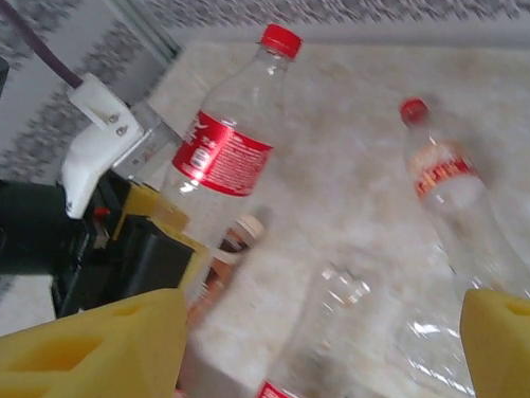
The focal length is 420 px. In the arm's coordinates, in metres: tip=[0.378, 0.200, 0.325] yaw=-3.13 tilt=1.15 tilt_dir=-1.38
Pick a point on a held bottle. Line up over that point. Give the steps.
Held bottle: at (224, 148)
Going straight down, the gripper lands: below the image
Error right in the image ≈ -0.112 m
Error up in the image ≈ 0.151 m
Image right, in the arm's axes = (cos(yaw), sin(yaw)) = (cos(-3.13), sin(-3.13)) = (-1.000, -0.012)
Image up, in the arm's axes = (-sin(yaw), cos(yaw)) = (0.012, -1.000)
Move = error right · image right + error up · image up = -0.112 · (-1.000, -0.012) + 0.151 · (0.012, -1.000) = (0.114, -0.150) m
Goal = tip + move = (0.378, 0.200) + (0.114, -0.150) = (0.492, 0.050) m
Distance to move = √(0.114² + (-0.150)²) = 0.188 m
Lined up before the move (within 0.02 m)? 0.188 ≥ 0.02, so no
